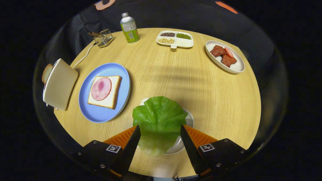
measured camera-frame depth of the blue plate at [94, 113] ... 7.9 inches
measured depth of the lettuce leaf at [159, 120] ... 5.9 inches
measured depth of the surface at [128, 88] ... 8.0 inches
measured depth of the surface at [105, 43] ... 13.2 inches
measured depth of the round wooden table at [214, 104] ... 8.0 inches
